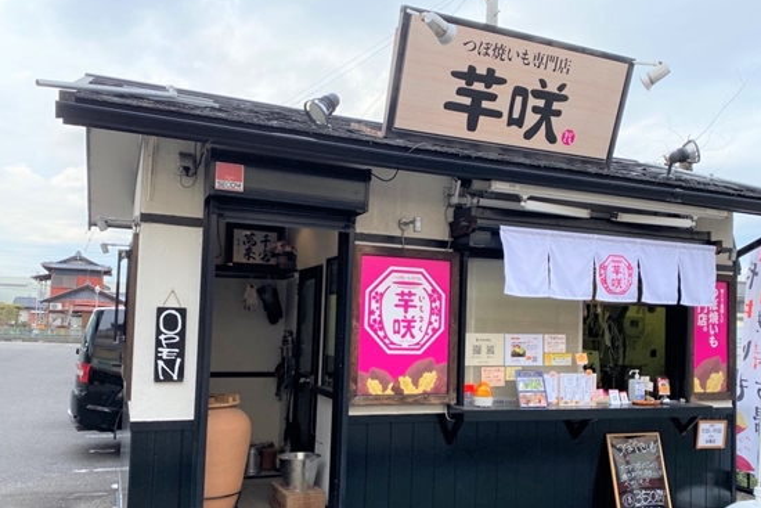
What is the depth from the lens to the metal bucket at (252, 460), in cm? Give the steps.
Opposite edges: (255, 444), (252, 477)
Physical size parallel to the image plane ≈ 38.9 cm
Size in the image = sqrt((255 - 252)^2 + (477 - 444)^2) = 33 px
Focal length ≈ 610 px
Depth = focal length * physical size / size in the image = 610 * 38.9 / 33 = 719.1 cm
